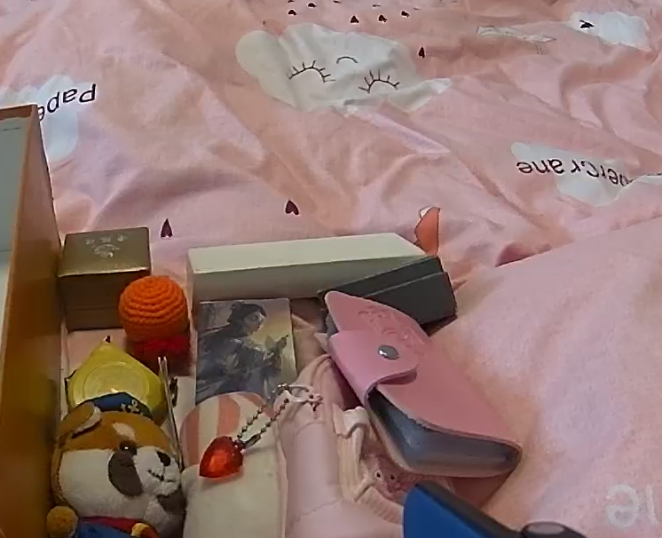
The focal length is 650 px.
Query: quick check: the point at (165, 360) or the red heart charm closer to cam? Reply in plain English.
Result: Weighing the point at (165, 360) against the red heart charm for camera distance, the nearer is the red heart charm.
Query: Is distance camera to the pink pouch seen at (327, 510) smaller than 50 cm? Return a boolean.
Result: True
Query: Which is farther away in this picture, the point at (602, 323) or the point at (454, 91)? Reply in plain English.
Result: Comparing the point at (602, 323) with the point at (454, 91), the object at greater depth is the point at (454, 91).
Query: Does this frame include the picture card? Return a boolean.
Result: True
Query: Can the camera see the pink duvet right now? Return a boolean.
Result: True
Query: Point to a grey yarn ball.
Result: I don't see any grey yarn ball in this image.
